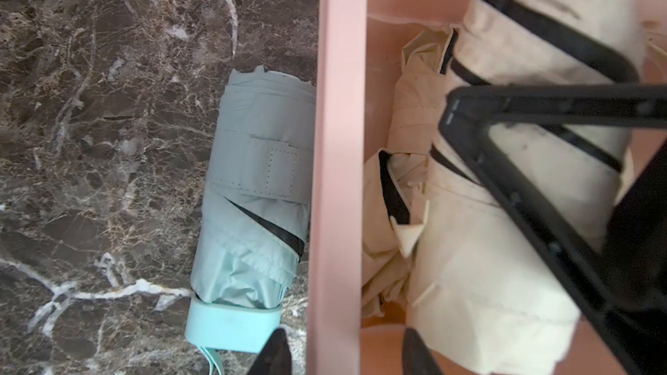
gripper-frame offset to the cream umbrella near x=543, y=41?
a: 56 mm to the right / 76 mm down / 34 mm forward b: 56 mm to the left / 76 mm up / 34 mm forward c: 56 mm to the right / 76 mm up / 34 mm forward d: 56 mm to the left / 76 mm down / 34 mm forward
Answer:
c
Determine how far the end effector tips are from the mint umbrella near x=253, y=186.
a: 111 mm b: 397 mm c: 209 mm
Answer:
a
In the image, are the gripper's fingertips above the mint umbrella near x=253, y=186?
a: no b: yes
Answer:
a
